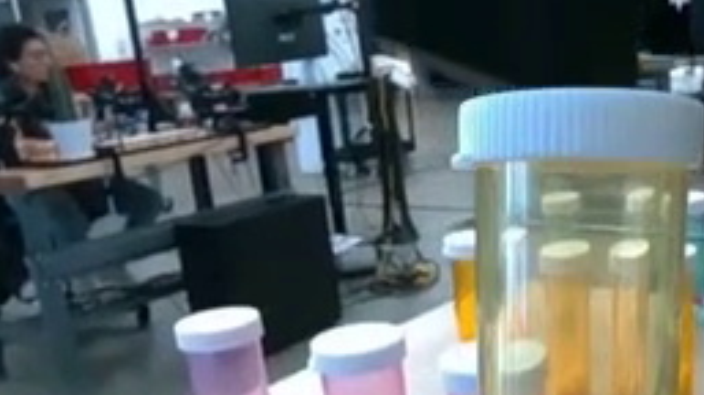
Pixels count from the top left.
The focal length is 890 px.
camera proximity pixel (242,31) vs pixel (395,174) = pixel (242,31)
pixel (9,179) z distance from camera = 10.7ft
pixel (135,124) camera depth = 12.5ft
range to pixel (631,31) = 0.5ft
distant one of pixel (160,220), pixel (53,168) = pixel (160,220)
